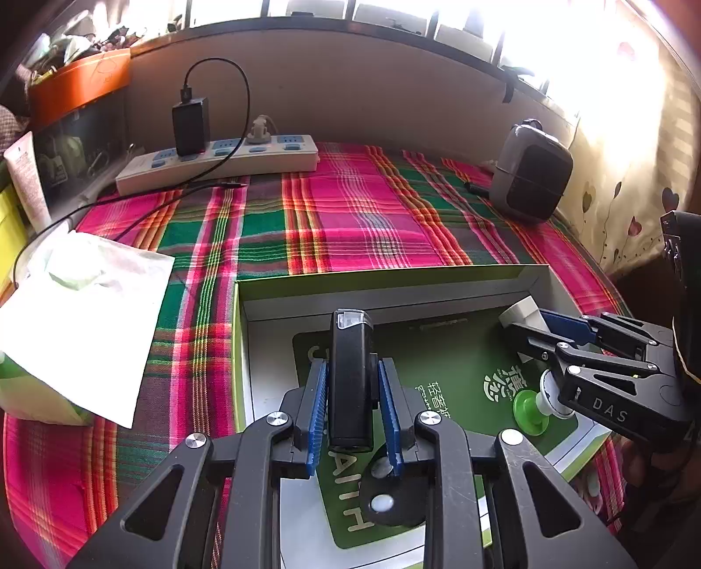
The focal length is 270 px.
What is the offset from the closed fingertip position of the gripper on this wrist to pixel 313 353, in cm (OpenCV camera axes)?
(-2.0, -0.4, 1.6)

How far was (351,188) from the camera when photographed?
11.03 inches

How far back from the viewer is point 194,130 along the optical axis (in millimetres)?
227

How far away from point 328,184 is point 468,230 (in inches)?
6.33

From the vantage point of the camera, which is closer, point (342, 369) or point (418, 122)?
point (342, 369)

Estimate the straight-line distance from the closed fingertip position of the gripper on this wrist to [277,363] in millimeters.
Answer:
40

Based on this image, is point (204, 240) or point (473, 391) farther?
point (204, 240)

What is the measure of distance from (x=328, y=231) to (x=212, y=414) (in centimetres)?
15.8

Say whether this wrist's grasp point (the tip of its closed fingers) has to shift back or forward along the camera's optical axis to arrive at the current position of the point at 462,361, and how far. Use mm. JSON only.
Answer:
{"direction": "forward", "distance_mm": 28}

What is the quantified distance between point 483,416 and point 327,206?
21.8 cm

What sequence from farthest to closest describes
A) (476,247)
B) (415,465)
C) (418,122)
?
(418,122)
(476,247)
(415,465)

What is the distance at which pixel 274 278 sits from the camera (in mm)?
132

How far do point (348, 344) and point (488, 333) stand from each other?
11.4 centimetres

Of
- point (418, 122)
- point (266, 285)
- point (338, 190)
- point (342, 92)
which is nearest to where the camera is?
point (266, 285)

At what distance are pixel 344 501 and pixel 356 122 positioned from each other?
49.6cm

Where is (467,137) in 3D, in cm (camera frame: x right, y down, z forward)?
(22.9, -31.2, 42.2)

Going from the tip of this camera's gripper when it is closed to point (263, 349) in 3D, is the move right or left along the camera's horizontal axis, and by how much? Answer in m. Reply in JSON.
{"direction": "left", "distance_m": 0.048}

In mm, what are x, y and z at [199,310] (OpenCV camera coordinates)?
(-95, 8, 152)

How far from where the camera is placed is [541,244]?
296mm

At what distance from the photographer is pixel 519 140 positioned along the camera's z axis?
0.249 m

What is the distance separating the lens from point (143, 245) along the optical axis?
180mm

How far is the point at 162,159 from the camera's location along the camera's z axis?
23.8 centimetres

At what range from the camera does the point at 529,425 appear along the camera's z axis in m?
0.127

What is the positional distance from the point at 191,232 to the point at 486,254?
0.276 meters

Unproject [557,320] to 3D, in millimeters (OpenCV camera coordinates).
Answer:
(154, 17, 156)

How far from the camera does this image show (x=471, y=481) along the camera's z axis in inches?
1.96

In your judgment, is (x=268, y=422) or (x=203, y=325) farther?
(x=203, y=325)
